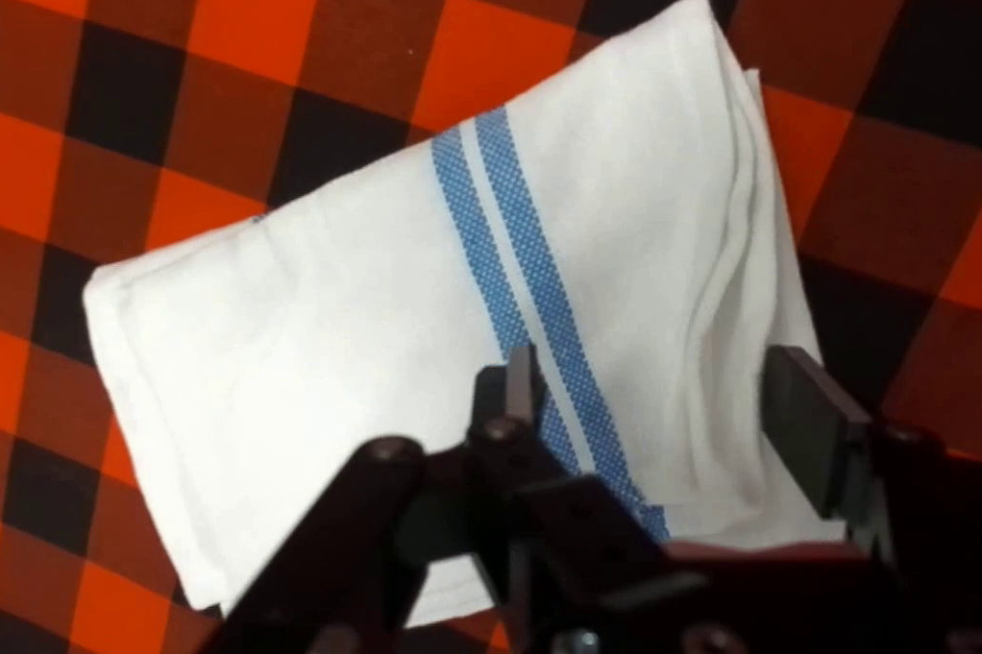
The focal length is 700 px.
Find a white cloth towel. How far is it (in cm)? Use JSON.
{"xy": [573, 228], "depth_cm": 20.8}
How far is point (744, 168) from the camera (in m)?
0.195
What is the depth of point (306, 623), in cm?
8.2
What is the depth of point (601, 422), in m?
0.212
